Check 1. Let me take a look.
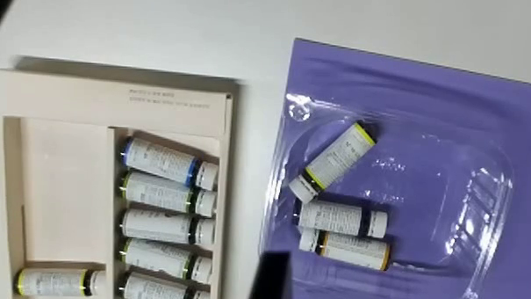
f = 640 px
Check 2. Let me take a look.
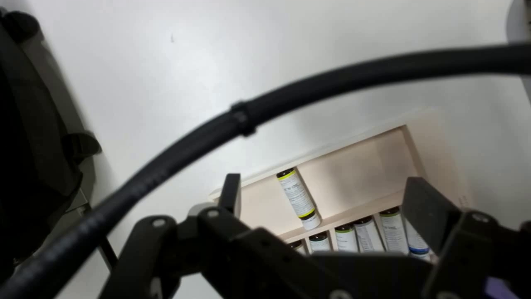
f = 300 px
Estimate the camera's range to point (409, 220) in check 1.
Close to 54.3cm.
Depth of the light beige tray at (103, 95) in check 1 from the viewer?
I'd estimate 52.8cm.
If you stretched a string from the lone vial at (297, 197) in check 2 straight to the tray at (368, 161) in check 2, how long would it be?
It's about 9.9cm.
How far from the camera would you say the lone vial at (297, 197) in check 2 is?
The camera is 36.9cm from the lone vial at (297, 197) in check 2.
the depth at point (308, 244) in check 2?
I'd say 38.8cm.
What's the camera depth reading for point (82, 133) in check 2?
Looks like 40.0cm.
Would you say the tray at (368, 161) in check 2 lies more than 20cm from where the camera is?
Yep
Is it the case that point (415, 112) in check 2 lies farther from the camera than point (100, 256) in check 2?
Nope
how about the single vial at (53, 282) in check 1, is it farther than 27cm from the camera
Yep
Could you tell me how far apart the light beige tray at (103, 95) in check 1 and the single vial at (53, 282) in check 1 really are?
Around 17.4cm, point to point.
